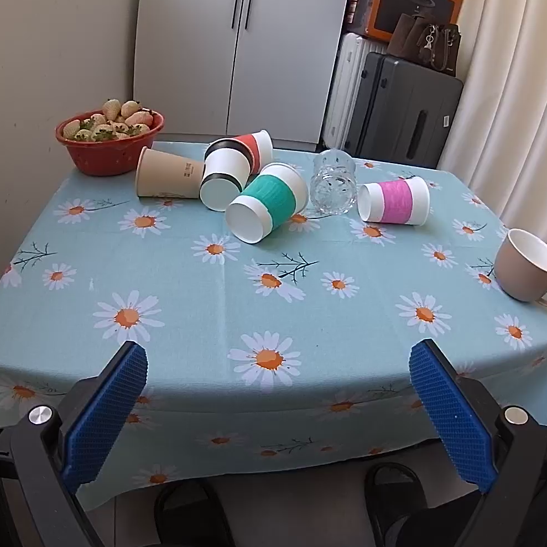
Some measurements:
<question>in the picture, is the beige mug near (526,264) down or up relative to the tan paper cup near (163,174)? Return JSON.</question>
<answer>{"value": "down"}</answer>
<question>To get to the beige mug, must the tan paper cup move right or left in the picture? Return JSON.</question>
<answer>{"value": "right"}</answer>
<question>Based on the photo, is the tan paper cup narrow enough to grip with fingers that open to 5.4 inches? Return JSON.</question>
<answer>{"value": true}</answer>
